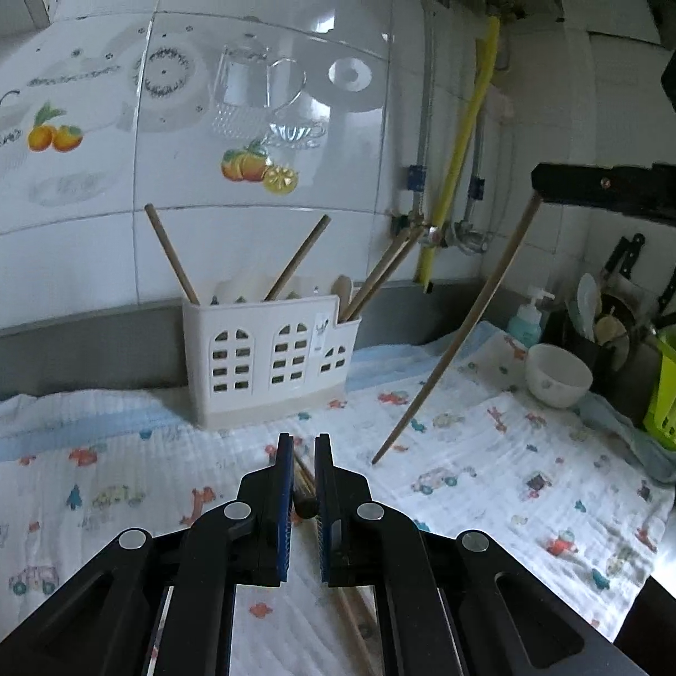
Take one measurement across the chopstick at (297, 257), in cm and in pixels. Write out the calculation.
Actual span ~ 9.4 cm
Endpoints: (267, 301), (328, 215)
Apparent span = sqrt((328 - 267)**2 + (301 - 215)**2) = 105 px
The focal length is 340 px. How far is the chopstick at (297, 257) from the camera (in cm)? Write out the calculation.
Distance = focal length * actual span / apparent span = 340 * 9.4 / 105 = 30.4 cm
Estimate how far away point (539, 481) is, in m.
0.299
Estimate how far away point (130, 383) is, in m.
0.371
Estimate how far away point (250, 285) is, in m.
0.359
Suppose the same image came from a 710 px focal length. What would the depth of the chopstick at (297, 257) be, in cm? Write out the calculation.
Distance = focal length * actual span / apparent span = 710 * 9.4 / 105 = 63.6 cm
